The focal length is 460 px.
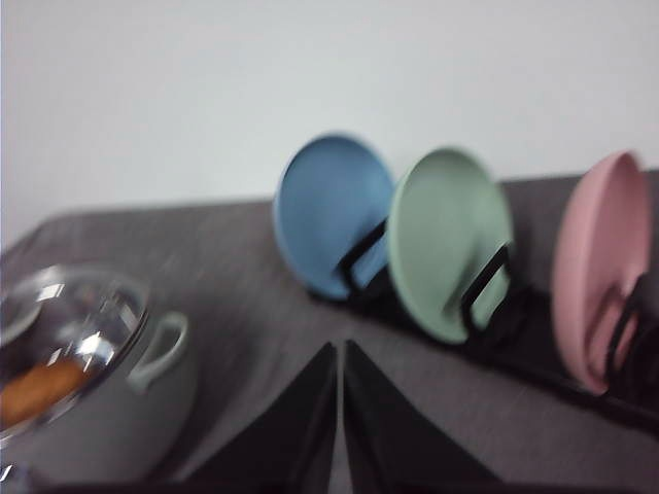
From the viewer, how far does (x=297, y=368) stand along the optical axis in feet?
1.70

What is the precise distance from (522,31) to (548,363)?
1.428 feet

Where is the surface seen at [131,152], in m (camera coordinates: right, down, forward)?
(-0.409, -0.183, 0.924)

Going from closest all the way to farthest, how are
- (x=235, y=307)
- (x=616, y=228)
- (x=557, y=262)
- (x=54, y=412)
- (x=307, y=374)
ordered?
(x=307, y=374) → (x=557, y=262) → (x=54, y=412) → (x=616, y=228) → (x=235, y=307)

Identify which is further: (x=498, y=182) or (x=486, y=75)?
(x=498, y=182)

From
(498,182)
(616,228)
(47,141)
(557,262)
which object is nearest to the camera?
(557,262)

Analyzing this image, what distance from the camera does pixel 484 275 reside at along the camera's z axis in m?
0.47

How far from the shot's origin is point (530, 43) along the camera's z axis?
0.63 metres

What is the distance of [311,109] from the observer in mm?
768

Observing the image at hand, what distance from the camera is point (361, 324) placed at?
0.55m

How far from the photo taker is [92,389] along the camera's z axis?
0.37m

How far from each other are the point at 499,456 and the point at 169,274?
549mm

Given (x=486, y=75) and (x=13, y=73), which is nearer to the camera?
(x=486, y=75)

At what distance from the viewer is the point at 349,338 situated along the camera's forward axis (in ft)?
1.77

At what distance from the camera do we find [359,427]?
0.09m

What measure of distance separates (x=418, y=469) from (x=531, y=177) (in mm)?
741

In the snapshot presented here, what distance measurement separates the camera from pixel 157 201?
0.98 metres

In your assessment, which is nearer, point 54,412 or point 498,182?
point 54,412

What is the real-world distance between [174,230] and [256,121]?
9.87 inches

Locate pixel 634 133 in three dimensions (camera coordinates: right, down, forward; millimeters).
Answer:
(416, -158, 657)

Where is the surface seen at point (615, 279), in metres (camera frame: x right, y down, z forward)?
(0.268, 0.033, 0.454)

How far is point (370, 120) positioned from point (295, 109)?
129 mm

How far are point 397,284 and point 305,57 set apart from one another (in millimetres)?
459
